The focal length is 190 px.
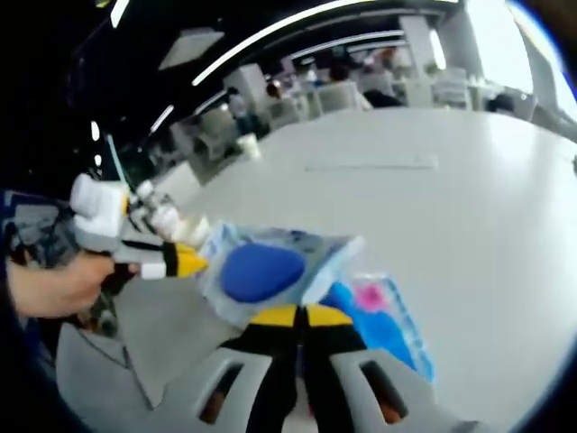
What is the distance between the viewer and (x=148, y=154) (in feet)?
10.828

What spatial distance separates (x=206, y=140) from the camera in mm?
3233

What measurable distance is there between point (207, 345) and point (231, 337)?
0.128 ft

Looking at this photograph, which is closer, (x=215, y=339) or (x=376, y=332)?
(x=376, y=332)

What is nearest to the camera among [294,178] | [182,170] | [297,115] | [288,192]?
[288,192]

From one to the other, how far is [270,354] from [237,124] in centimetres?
367.2

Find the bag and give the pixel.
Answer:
[329,257]

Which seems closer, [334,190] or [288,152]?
[334,190]

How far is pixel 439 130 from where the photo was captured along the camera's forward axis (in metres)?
0.405

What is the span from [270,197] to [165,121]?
4781 mm

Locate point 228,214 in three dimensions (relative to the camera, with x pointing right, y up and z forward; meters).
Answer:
(-0.159, 0.015, 0.425)

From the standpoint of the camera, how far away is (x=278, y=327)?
0.268 ft

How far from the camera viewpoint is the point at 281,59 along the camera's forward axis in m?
2.374

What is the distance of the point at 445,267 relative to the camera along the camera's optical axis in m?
0.161

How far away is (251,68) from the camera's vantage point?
310.5 centimetres

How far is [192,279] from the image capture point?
11.59 inches

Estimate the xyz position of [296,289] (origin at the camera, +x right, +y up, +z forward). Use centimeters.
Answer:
(-0.1, -5.4, 14.6)

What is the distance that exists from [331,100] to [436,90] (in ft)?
5.633
